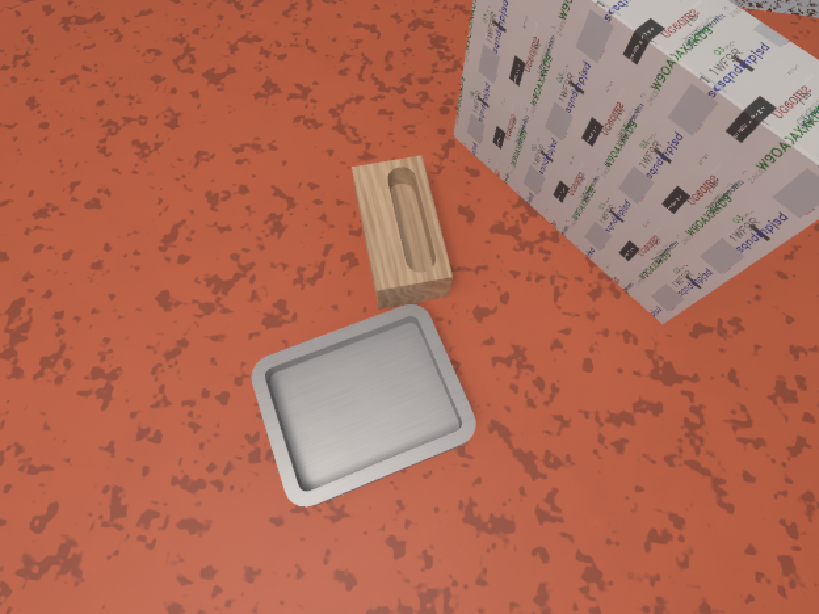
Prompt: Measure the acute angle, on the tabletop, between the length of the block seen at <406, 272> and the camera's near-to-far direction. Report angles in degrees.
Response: 14°

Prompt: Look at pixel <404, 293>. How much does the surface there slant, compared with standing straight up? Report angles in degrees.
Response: 0°

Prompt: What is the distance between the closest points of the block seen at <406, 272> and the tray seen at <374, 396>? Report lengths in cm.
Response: 0.5 centimeters

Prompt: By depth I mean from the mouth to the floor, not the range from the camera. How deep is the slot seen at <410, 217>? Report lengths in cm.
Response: 1.7 centimeters

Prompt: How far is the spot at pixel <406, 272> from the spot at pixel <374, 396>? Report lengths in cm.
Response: 7.2 centimeters

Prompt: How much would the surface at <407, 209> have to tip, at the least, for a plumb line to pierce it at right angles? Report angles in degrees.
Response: 0°

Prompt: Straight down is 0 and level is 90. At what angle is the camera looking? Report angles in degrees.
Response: 21°

